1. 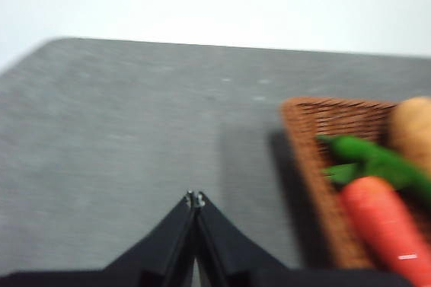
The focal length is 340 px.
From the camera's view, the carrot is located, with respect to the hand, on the right.
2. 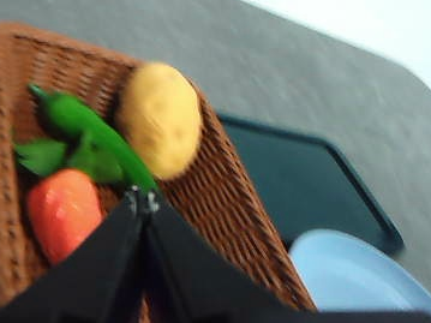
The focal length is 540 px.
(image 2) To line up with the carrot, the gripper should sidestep left.
